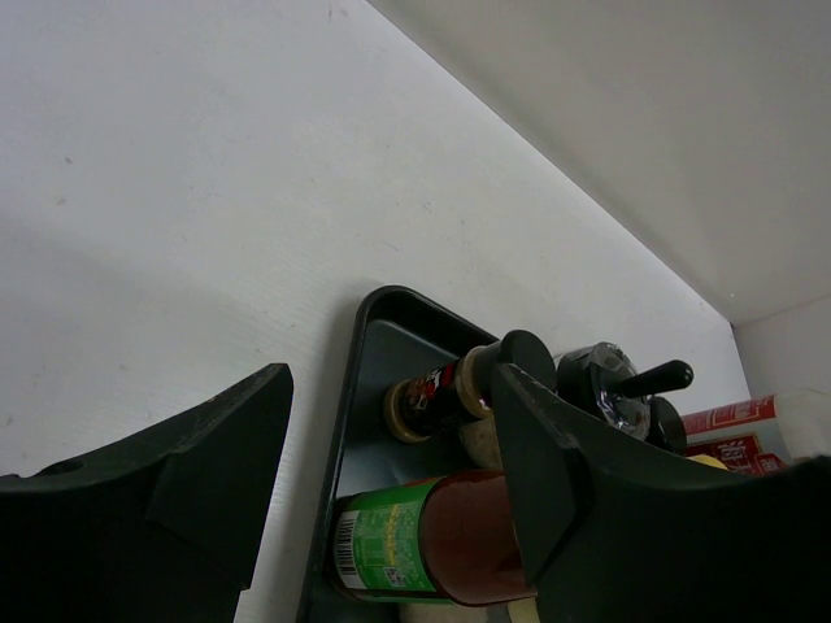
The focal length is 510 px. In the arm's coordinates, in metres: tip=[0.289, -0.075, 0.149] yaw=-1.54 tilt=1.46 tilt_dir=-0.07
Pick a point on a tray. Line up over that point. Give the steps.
Tray: pixel (405, 336)
Where the gripper would land: (212, 469)
Gap right in the image ≈ 0.114 m
Gap up in the image ≈ 0.110 m
Image right, in the arm's axes = (cos(yaw), sin(yaw)) = (cos(-1.54), sin(-1.54)) = (0.031, -1.000)
Image up, in the arm's axes = (-sin(yaw), cos(yaw)) = (1.000, 0.031)
Move = gap right × image right + gap up × image up = 0.114 × (0.031, -1.000) + 0.110 × (1.000, 0.031) = (0.114, -0.111) m
Target = tip + move = (0.289, -0.075) + (0.114, -0.111) = (0.403, -0.186) m
Length of the move = √(0.114² + (-0.111)²) = 0.159 m
Lined up already (within 0.02 m)? 0.159 ≥ 0.02, so no
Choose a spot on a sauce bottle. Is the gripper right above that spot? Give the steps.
Sauce bottle: pixel (434, 541)
Where the gripper would land: (212, 469)
Gap right in the image ≈ 0.063 m
Gap up in the image ≈ -0.035 m
Image right, in the arm's axes = (cos(yaw), sin(yaw)) = (cos(-1.54), sin(-1.54)) = (0.031, -1.000)
Image up, in the arm's axes = (-sin(yaw), cos(yaw)) = (1.000, 0.031)
Move = gap right × image right + gap up × image up = 0.063 × (0.031, -1.000) + (-0.035) × (1.000, 0.031) = (-0.033, -0.064) m
Target = tip + move = (0.289, -0.075) + (-0.033, -0.064) = (0.256, -0.139) m
Length of the move = √((-0.033)² + (-0.064)²) = 0.072 m
Lined up (within 0.02 m)? 0.072 ≥ 0.02, so no
